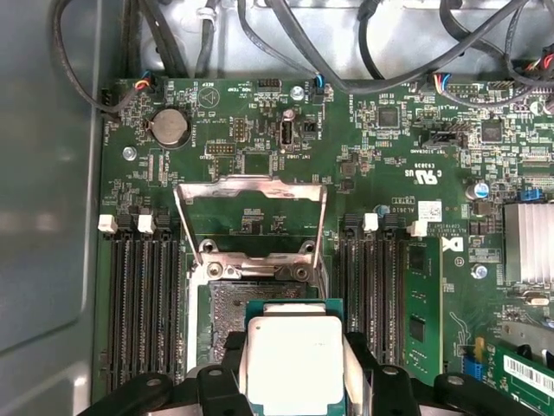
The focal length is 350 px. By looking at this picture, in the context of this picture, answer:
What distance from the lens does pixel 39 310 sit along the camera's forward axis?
0.489 ft

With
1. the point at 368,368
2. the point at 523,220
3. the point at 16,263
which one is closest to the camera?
the point at 368,368

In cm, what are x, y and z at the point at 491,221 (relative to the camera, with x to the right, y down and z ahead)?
(11.9, 0.5, 18.8)

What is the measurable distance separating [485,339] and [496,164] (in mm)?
96

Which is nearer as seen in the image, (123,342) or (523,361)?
(523,361)

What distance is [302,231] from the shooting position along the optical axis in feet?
0.623

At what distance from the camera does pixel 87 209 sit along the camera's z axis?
0.607 feet

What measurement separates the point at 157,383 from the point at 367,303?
0.117 meters

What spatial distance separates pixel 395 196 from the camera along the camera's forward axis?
19.0 centimetres

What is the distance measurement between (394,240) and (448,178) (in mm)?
48

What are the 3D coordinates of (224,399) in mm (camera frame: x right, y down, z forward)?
(-14, 51, 92)

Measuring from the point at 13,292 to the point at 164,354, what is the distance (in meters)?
0.081

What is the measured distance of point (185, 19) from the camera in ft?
0.711

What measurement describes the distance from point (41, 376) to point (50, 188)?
84 mm

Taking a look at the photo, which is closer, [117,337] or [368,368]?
[368,368]

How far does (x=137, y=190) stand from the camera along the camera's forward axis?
0.632ft

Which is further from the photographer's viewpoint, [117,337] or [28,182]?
[117,337]

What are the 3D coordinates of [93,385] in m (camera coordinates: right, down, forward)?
(-0.099, 0.095, 0.186)

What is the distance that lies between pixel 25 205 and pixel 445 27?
22.5cm

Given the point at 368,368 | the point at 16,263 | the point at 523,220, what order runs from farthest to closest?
the point at 523,220
the point at 16,263
the point at 368,368

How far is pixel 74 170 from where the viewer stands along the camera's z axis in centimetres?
17.3

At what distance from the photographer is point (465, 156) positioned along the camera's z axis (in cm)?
19.1

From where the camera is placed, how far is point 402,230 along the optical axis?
0.597ft
